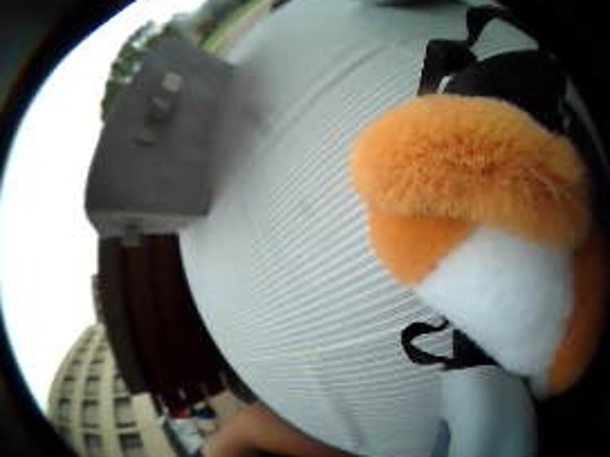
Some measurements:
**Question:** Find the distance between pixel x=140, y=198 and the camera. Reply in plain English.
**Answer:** Depth: 12.5 cm.

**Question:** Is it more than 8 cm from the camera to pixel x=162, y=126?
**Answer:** yep

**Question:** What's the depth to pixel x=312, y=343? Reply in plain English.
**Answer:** It's 11.7 cm away.

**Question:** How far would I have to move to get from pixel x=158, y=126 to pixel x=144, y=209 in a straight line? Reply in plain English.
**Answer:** Estimated: 10.3 cm.

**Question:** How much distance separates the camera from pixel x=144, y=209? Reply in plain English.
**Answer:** It's 12.9 cm away.

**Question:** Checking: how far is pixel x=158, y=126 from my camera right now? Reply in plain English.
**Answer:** Maybe 13.8 cm.

